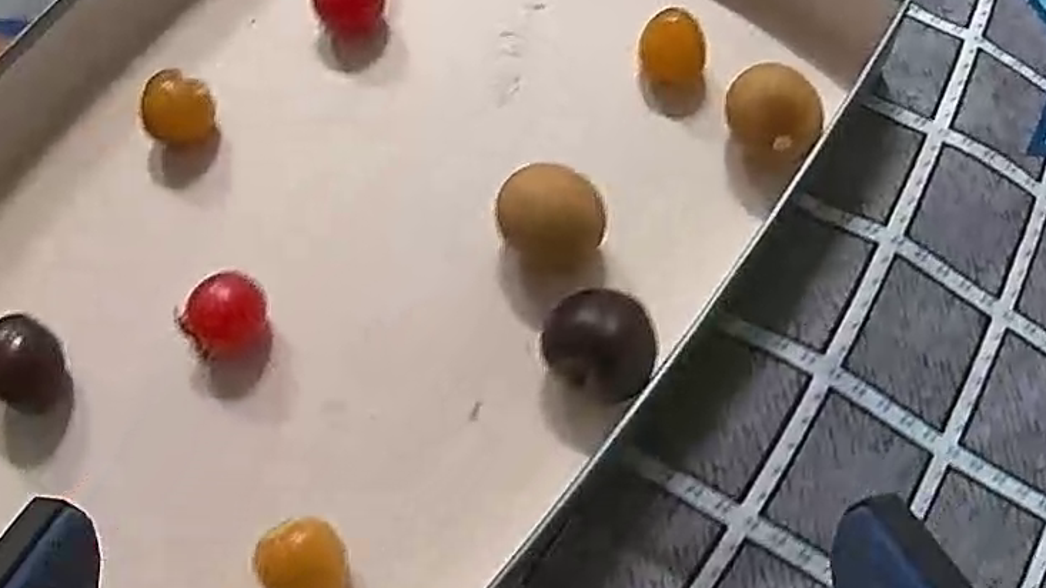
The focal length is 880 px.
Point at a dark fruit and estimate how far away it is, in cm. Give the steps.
Location: (598, 341)
Edges: (550, 315), (653, 367)
Apparent size = √((653 − 550)² + (367 − 315)²) = 115 px
Actual size ≈ 2.6 cm
Distance = focal length × actual size ÷ apparent size = 880 × 2.6 ÷ 115 = 19.9 cm
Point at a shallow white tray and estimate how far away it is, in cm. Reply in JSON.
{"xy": [400, 413], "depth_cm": 21.3}
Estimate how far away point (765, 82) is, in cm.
21.5
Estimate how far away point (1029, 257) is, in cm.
21.2
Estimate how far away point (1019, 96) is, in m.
0.232
